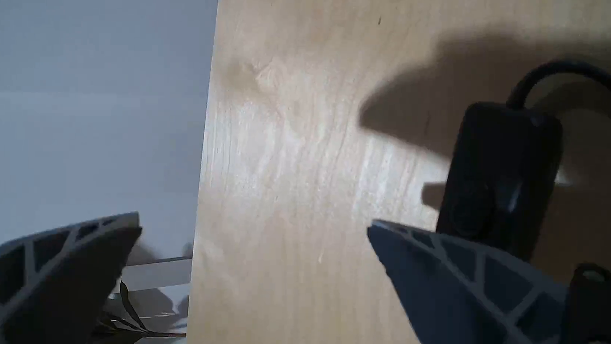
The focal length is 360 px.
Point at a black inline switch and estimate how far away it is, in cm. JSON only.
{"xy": [506, 158], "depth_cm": 8.7}
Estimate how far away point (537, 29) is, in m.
0.093
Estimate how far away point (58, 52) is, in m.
1.146
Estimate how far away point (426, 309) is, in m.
0.079
